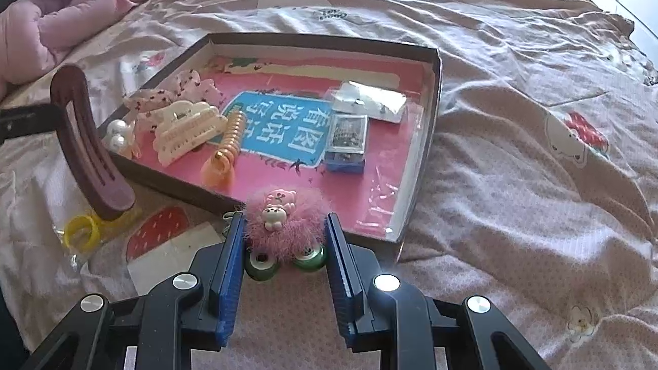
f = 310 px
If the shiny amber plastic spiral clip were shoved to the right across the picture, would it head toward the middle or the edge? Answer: the middle
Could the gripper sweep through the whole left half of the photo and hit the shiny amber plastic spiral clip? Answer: yes
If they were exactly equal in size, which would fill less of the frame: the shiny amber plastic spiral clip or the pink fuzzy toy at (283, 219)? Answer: the shiny amber plastic spiral clip
